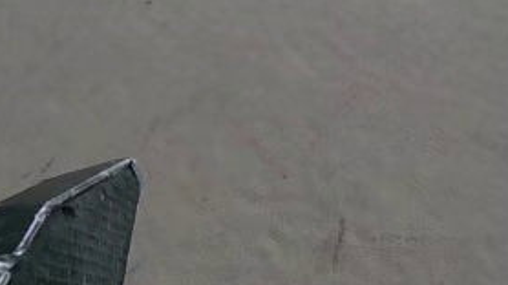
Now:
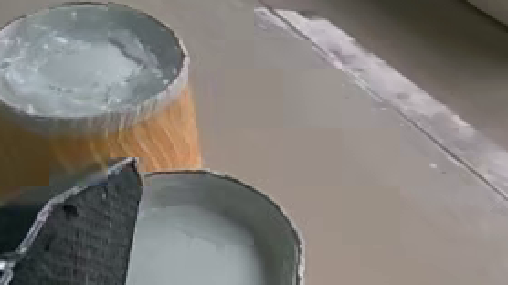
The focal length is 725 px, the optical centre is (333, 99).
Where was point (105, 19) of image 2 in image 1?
out of view
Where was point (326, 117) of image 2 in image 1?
out of view
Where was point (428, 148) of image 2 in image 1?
out of view
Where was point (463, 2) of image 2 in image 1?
out of view
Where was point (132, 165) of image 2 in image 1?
on the gripper
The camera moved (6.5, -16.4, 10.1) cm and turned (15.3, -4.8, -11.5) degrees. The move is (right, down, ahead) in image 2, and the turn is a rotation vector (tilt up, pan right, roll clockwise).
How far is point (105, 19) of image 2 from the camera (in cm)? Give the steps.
Match in image 1: out of view, so can't triangulate
Depth ~ 21.3 cm
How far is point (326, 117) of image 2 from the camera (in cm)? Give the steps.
Match in image 1: out of view, so can't triangulate
Depth ~ 32.8 cm
